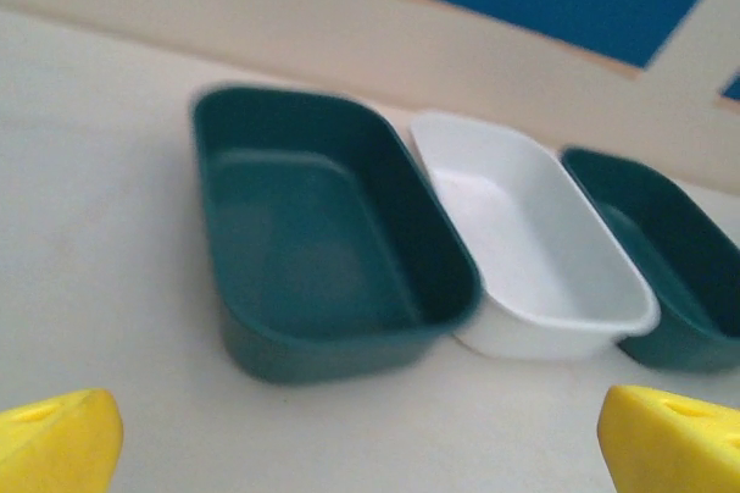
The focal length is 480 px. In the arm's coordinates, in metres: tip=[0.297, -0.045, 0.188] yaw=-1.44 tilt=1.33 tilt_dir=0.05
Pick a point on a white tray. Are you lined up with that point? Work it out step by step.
White tray: pixel (567, 292)
Where the gripper would land if lowered vertically: below the picture
Gap right in the picture ≈ 0.248 m
Gap up in the picture ≈ 0.241 m
Picture right, in the arm's axes = (cos(yaw), sin(yaw)) = (cos(-1.44), sin(-1.44)) = (0.130, -0.991)
Picture up, in the arm's axes = (-sin(yaw), cos(yaw)) = (0.991, 0.130)
Move = gap right * picture right + gap up * picture up = 0.248 * (0.130, -0.991) + 0.241 * (0.991, 0.130) = (0.271, -0.214) m
Goal = tip + move = (0.297, -0.045) + (0.271, -0.214) = (0.568, -0.259) m
Distance to move = sqrt(0.271^2 + (-0.214)^2) = 0.345 m
Lined up (within 0.02 m)? 0.345 >= 0.02, so no
